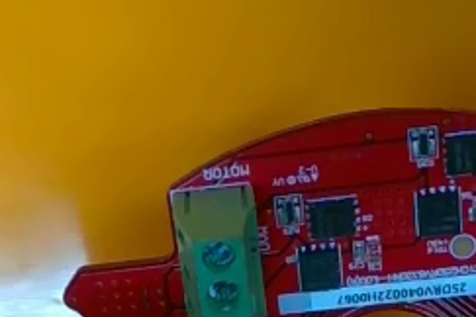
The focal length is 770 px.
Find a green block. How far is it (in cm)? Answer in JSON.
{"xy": [218, 239], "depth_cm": 10.0}
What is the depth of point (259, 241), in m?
0.107
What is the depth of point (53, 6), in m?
0.115
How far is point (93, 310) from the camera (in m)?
0.112
